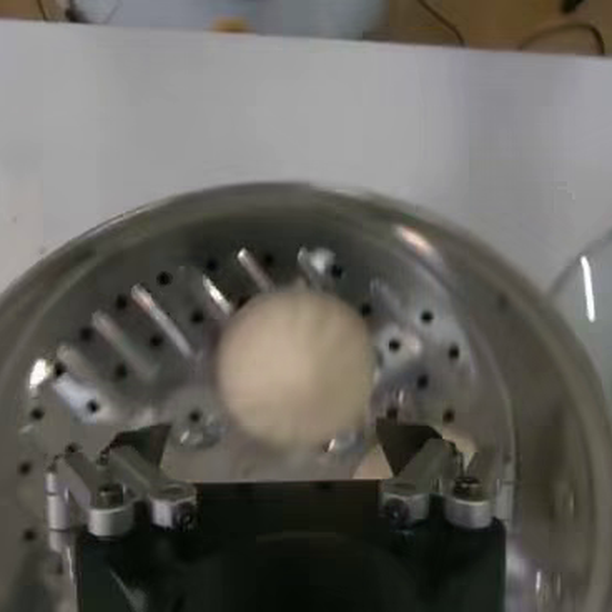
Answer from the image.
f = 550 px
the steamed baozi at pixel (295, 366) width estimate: 7.2 centimetres
